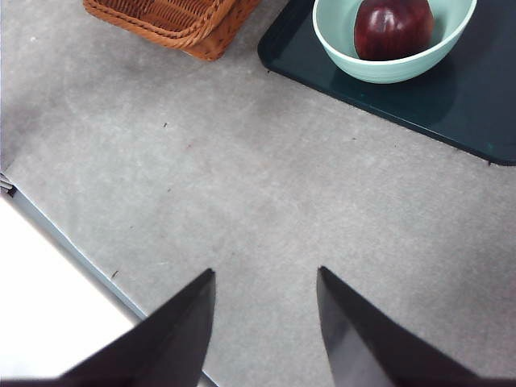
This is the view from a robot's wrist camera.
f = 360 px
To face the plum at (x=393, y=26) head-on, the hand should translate 9.6 cm to the right and 8.9 cm up.
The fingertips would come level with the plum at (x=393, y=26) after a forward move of 19.8 cm.
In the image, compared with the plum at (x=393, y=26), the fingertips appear lower.
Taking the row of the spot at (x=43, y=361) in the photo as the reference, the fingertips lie above it.
